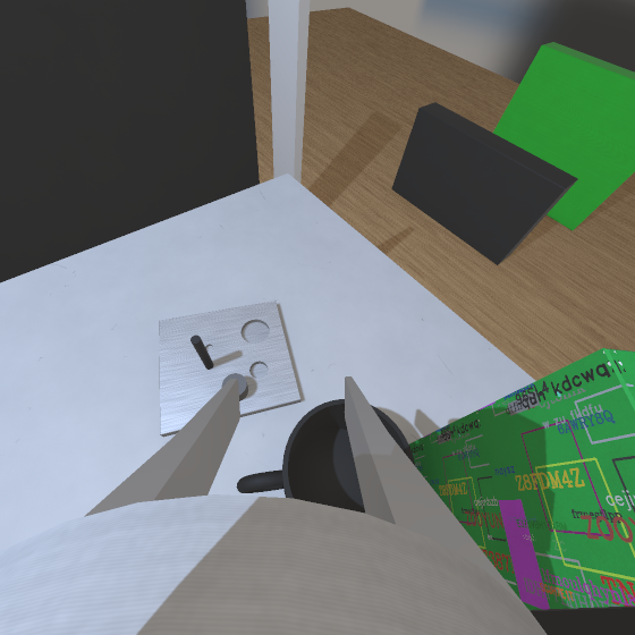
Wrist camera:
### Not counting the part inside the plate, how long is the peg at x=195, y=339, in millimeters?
59 mm

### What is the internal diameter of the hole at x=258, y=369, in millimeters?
19 mm

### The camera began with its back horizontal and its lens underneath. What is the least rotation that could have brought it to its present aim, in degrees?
33 deg

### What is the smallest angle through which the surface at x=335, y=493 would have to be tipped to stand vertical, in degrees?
90 deg

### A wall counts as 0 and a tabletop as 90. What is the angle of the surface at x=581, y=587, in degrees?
0 deg

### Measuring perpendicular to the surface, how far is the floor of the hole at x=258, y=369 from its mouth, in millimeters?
6 mm

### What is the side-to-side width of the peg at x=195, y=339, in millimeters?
8 mm

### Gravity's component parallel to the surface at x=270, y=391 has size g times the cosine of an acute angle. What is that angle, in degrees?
90 deg

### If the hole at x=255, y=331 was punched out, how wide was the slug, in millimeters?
31 mm

